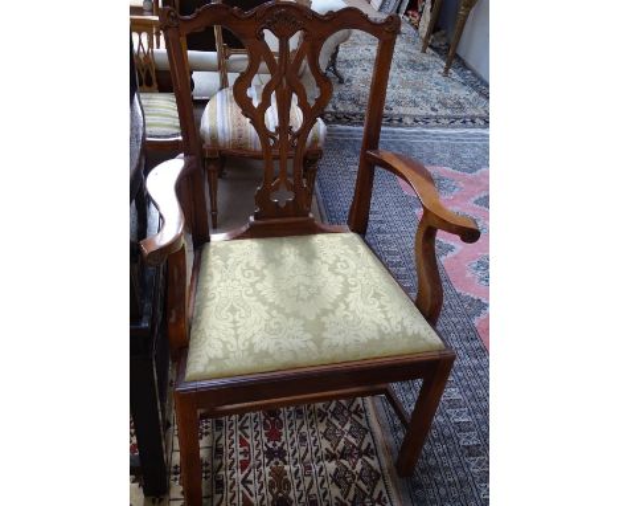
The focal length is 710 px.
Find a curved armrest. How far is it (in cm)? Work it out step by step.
Position in the image: (426, 227)
Edges: (408, 156), (435, 323)
Span in the image = sqrt((435 - 408)^2 + (323 - 156)^2) = 169 px
Physical span ≈ 37.8 cm
Distance = focal length * physical span / span in the image = 710 * 37.8 / 169 = 158.8 cm
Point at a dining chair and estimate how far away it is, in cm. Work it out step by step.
Position in the image: (150, 89)
Edges: (138, 16), (167, 150)
Span in the image = sqrt((167 - 138)^2 + (150 - 16)^2) = 137 px
Physical span ≈ 45.7 cm
Distance = focal length * physical span / span in the image = 710 * 45.7 / 137 = 236.8 cm
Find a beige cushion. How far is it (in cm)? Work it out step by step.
Position in the image: (299, 307)
Edges: (193, 313), (413, 305)
Span in the image = sqrt((413 - 193)^2 + (313 - 305)^2) = 220 px
Physical span ≈ 47.4 cm
Distance = focal length * physical span / span in the image = 710 * 47.4 / 220 = 153.0 cm
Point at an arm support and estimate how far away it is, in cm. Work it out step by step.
Position in the image: (169, 244)
Edges: (167, 162), (175, 358)
Span in the image = sqrt((175 - 167)^2 + (358 - 162)^2) = 196 px
Physical span ≈ 39.4 cm
Distance = focal length * physical span / span in the image = 710 * 39.4 / 196 = 142.7 cm
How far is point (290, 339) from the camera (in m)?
1.476
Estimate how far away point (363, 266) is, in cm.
166.6
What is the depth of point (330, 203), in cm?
286.7
